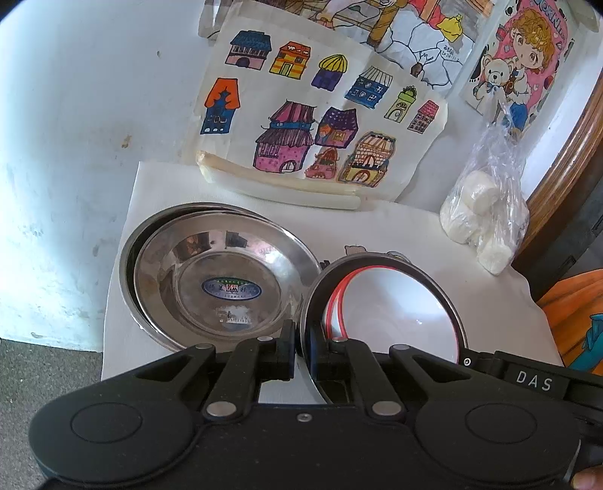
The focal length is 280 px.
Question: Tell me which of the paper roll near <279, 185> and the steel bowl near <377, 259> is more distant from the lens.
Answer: the paper roll

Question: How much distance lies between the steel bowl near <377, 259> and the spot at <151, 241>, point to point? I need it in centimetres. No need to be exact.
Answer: roughly 18 cm

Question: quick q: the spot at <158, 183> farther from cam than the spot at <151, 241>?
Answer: yes

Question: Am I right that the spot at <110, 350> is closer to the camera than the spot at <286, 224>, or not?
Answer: yes

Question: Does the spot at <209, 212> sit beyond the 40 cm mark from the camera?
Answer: no

